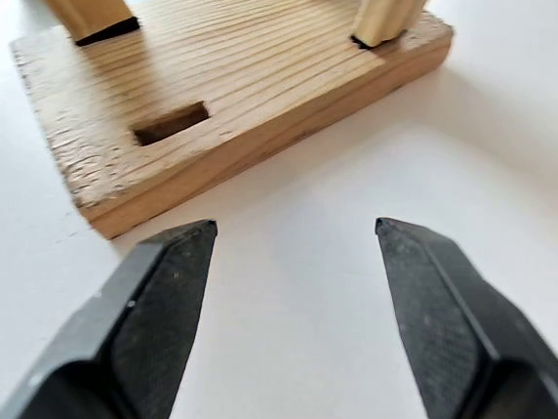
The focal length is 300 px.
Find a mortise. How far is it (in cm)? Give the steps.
Position in the image: (148, 133)
Opposite edges: (136, 137), (205, 109)
Apparent span = sqrt((205 - 136)^2 + (137 - 109)^2) = 74 px
Actual span: about 3.3 cm
Depth = focal length * actual span / apparent span = 300 * 3.3 / 74 = 13.4 cm
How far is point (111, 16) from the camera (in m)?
0.154
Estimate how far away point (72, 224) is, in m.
0.131
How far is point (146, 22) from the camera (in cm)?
16.8
